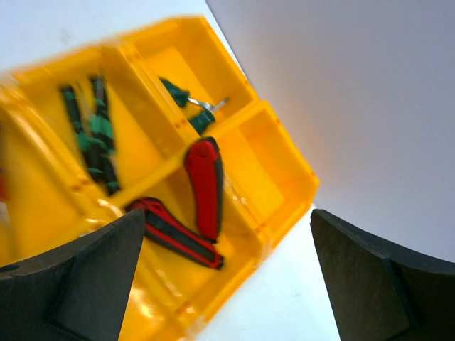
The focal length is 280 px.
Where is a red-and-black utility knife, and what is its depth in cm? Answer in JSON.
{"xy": [202, 159], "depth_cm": 27.3}
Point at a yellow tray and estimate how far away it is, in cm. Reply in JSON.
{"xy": [55, 204], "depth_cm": 29.9}
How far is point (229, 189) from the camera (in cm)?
31.6
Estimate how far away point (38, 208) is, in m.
0.291
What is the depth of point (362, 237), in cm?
9.9
